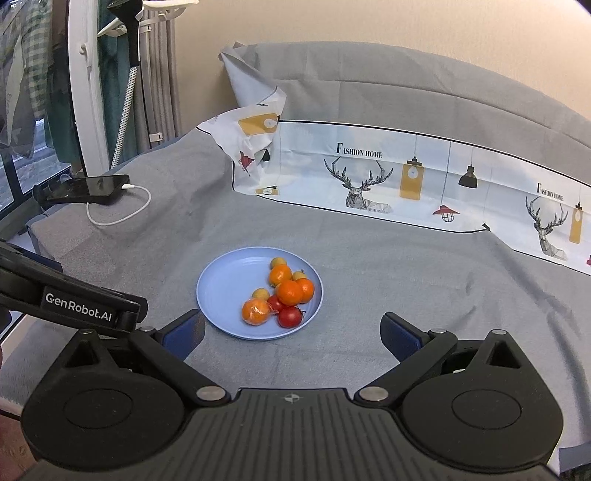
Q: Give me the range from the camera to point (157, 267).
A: about 428 millimetres
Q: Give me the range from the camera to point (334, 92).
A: about 659 millimetres
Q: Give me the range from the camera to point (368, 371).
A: about 324 millimetres
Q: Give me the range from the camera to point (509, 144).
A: about 543 millimetres
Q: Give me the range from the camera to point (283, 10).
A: about 677 millimetres
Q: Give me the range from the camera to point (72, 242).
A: about 294 millimetres
